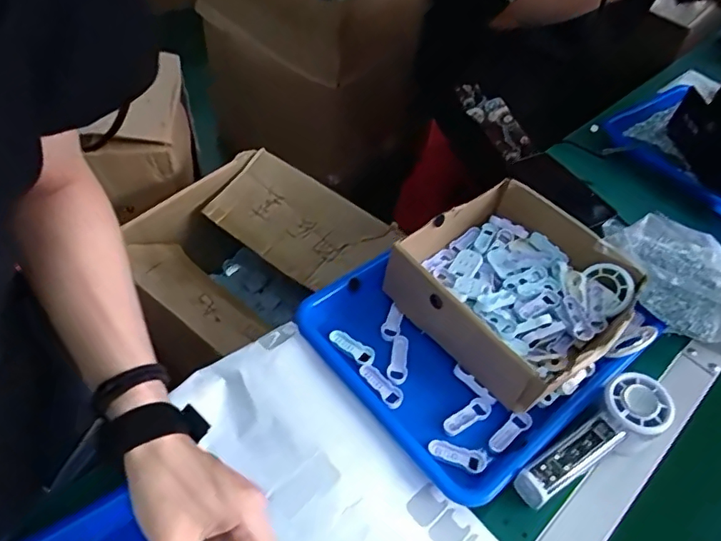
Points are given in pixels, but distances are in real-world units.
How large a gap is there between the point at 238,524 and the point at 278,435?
17.8cm

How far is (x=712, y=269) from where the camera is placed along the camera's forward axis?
0.55m

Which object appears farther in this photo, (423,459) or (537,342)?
(537,342)

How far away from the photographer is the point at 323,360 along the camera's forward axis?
54.0 centimetres

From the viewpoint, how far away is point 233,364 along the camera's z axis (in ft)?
1.73

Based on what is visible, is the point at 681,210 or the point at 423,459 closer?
the point at 423,459

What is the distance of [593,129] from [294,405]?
0.68 metres

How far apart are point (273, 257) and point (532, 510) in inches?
25.10

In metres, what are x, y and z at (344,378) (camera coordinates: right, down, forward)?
(-0.015, 0.102, 0.514)

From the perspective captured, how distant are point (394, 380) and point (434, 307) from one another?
8.1cm

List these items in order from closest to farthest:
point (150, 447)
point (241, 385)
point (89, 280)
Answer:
point (150, 447) < point (89, 280) < point (241, 385)

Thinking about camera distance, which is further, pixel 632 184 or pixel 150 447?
pixel 632 184

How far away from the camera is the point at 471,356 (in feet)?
1.73

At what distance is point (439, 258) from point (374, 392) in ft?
0.66

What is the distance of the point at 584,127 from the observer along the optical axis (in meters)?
0.90

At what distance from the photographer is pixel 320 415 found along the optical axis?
50.4 cm

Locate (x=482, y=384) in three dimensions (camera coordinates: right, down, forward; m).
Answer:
(0.117, 0.110, 0.526)

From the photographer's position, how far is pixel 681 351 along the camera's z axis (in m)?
0.60

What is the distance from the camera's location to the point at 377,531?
0.45 meters

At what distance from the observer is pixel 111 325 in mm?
350

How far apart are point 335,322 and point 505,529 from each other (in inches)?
9.61

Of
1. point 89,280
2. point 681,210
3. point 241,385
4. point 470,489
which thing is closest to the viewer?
point 89,280

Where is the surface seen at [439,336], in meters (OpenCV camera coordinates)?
(0.080, 0.067, 0.553)
